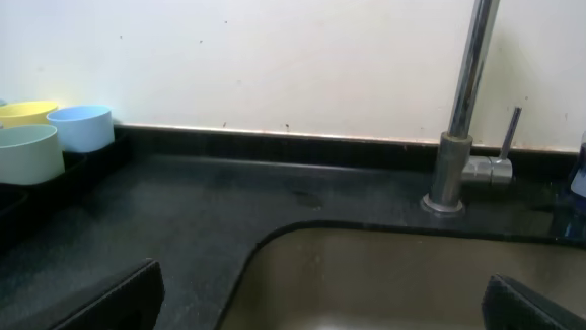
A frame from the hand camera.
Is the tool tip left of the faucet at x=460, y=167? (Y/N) Y
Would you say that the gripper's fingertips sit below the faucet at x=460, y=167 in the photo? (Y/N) Y
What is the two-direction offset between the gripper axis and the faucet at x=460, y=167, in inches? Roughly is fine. right: 6, then down: 5
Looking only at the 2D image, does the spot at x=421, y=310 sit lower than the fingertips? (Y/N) Y
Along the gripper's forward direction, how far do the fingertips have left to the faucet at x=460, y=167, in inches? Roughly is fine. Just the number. 11
